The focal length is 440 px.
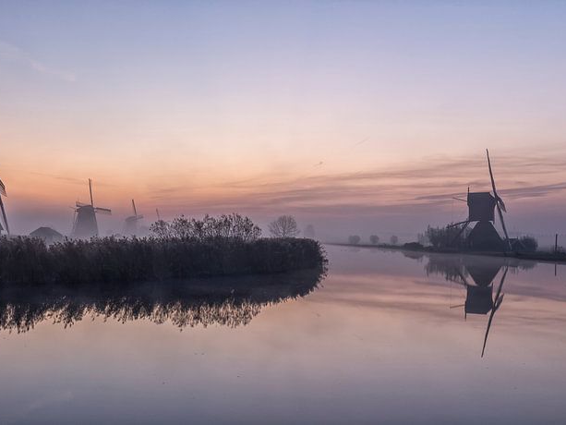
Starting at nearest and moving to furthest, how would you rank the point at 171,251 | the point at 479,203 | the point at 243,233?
the point at 171,251
the point at 243,233
the point at 479,203

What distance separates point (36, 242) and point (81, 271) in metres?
2.80

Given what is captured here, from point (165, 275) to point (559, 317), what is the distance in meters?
17.7

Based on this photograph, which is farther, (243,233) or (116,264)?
(243,233)

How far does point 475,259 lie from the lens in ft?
164

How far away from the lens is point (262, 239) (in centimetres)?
3060

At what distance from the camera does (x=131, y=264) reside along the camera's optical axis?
23.2 metres

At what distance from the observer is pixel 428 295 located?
21.1 meters

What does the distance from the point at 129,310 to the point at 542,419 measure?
12.3m

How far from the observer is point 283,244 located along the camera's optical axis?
31.2 meters

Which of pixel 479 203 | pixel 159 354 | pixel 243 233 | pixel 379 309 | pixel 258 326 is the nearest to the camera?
pixel 159 354

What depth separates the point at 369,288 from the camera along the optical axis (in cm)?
2302

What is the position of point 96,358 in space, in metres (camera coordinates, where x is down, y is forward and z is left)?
(3.33, 9.83, 4.27)

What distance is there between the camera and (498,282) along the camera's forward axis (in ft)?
87.9

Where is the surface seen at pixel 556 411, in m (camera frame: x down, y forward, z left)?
(3.21, 7.58, -4.38)

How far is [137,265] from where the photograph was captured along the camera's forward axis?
76.4 ft

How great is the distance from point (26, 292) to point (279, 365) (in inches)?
549

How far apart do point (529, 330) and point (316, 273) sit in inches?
664

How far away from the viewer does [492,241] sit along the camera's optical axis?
60968 millimetres

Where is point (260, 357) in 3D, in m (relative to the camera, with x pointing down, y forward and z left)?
(3.32, 10.20, 0.52)

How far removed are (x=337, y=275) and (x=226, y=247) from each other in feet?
24.9

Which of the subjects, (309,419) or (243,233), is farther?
(243,233)
